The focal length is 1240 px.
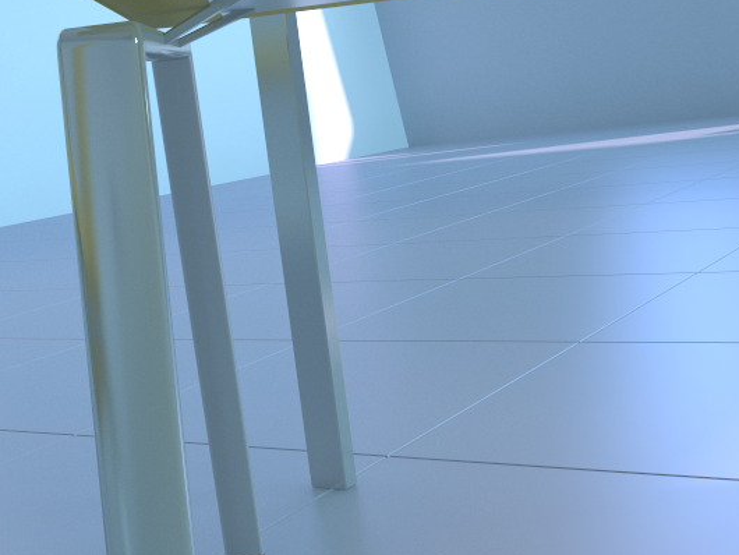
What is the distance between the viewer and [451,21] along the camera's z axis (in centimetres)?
584

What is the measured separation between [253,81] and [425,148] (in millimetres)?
973

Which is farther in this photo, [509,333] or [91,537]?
[509,333]

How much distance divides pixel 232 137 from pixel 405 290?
11.1 feet

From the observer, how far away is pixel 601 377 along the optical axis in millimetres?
1149

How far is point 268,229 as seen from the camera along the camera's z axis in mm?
2902

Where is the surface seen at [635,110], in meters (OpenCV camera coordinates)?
(1.17, -0.73, 5.44)

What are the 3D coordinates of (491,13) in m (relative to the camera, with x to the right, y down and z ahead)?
(0.57, -1.23, 5.72)

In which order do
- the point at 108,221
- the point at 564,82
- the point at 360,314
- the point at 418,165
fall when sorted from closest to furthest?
the point at 108,221 → the point at 360,314 → the point at 418,165 → the point at 564,82

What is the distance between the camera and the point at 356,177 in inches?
170

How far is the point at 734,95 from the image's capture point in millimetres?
5202

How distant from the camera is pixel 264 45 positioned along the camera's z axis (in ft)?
2.87

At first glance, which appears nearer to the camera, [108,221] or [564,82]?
[108,221]

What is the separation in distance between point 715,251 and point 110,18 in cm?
325

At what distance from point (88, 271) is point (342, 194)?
3325 millimetres

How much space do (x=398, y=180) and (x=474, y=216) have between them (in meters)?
1.34

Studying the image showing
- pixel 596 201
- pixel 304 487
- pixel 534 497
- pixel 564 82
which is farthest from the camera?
pixel 564 82

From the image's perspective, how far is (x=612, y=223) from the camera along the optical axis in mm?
2220

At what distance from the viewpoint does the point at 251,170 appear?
5152 mm

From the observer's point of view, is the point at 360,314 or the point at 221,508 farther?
the point at 360,314

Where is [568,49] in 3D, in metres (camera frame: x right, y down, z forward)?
(0.90, -1.03, 5.55)

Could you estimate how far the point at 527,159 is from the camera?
4.14 metres

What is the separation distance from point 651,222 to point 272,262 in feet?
2.24
